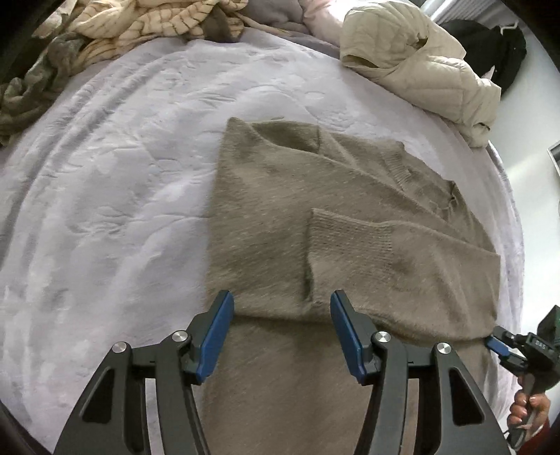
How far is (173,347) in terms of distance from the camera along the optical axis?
0.068m

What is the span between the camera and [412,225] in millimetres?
181

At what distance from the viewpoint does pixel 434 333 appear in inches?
5.98

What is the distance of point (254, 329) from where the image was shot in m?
0.130

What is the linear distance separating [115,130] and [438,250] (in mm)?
345

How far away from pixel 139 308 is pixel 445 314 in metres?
0.269

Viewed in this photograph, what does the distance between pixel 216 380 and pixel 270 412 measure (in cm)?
4.5

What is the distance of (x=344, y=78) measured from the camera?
23.8 centimetres

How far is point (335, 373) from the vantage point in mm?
134

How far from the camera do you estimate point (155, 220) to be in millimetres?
137

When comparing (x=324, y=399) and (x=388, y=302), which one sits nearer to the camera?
(x=324, y=399)

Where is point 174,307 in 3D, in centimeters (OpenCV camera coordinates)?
(-7.2, 4.5, 12.5)

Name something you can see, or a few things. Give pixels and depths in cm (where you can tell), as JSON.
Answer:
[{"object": "fuzzy taupe sweater", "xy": [280, 217], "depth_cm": 15.0}, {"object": "lilac plush bed cover", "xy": [104, 182], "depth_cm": 12.9}, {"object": "cream quilted jacket", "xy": [420, 59]}]

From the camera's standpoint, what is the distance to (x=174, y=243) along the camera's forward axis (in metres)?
0.136

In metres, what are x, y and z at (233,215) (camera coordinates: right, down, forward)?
(-0.033, -0.016, 0.145)

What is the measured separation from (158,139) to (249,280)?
14.2 centimetres

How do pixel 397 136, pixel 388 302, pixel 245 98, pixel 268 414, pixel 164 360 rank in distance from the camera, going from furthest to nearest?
pixel 397 136 > pixel 245 98 > pixel 388 302 > pixel 268 414 > pixel 164 360

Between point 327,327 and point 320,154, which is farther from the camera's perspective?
point 320,154
